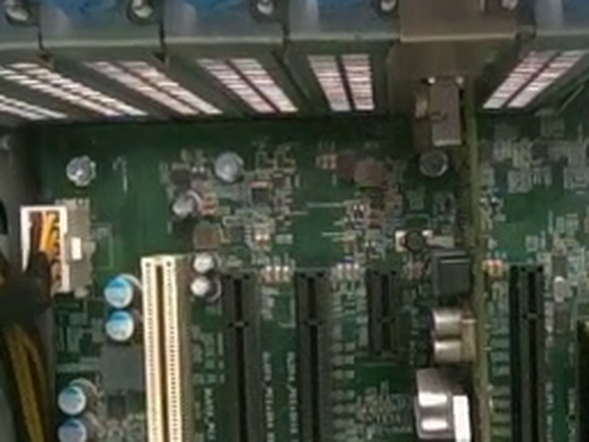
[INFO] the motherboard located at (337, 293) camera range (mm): 261
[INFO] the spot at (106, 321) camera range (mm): 261
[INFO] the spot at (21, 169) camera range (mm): 268
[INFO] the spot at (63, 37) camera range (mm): 157
